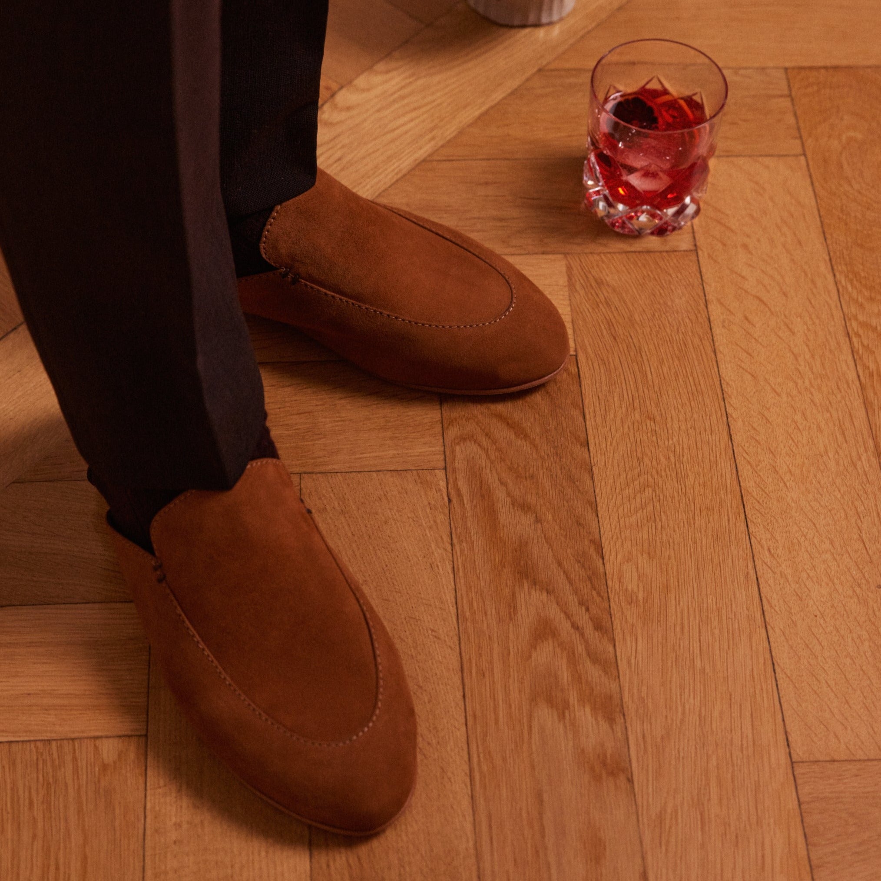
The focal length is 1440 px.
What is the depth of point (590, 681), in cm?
70.9
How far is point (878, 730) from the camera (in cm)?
70.3
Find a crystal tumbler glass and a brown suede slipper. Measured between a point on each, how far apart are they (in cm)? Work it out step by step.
Crystal tumbler glass: at (651, 135), depth ≈ 77.8 cm
Brown suede slipper: at (276, 652), depth ≈ 67.5 cm
Gap across the image ≈ 32.7 cm
Depth gap = 77.8 - 67.5 = 10.3 cm
Straight-line distance = √(gap across the image² + depth gap²) = √(32.7² + 10.3²) = 34.3 cm
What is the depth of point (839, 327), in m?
0.806
